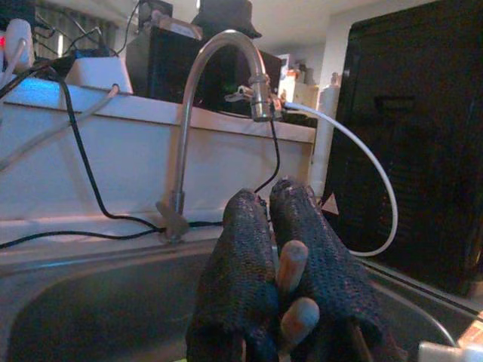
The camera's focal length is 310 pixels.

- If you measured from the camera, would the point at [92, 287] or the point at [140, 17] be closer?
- the point at [92, 287]
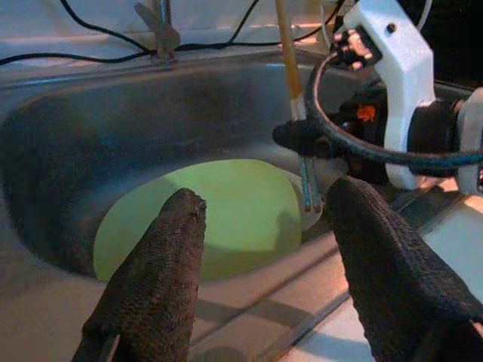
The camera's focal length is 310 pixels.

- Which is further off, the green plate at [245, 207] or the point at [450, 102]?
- the green plate at [245, 207]
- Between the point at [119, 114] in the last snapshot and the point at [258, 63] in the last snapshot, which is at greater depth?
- the point at [258, 63] in the last snapshot
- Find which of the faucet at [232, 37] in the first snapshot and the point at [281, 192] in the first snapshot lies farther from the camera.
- the faucet at [232, 37] in the first snapshot
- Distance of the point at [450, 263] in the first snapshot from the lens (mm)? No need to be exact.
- about 471 mm
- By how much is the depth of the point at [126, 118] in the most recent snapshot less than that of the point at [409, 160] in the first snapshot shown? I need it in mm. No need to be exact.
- 81 mm
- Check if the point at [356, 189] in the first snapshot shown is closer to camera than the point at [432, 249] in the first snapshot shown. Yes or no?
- no
